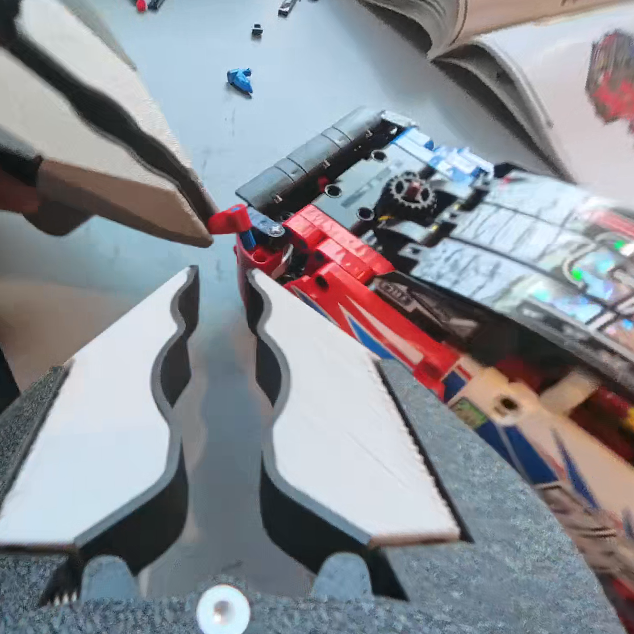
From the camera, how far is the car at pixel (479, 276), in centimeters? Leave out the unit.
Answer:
15.9
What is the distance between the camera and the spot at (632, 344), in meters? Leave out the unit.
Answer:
0.148
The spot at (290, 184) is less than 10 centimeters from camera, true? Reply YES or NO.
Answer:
NO
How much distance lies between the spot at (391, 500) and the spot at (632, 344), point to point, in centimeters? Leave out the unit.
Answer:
10.8
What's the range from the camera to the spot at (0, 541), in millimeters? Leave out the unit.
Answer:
55
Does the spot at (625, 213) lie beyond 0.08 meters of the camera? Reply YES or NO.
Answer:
YES
